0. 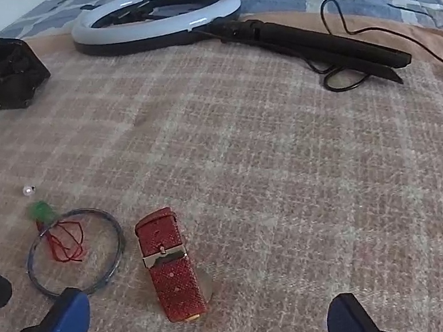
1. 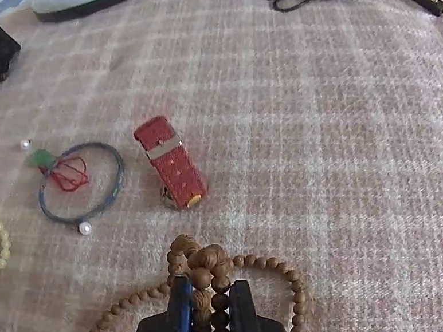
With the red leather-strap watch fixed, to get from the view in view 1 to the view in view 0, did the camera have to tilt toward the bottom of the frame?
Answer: No
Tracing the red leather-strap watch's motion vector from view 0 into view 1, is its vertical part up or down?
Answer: Up
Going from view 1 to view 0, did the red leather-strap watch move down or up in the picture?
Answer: Down
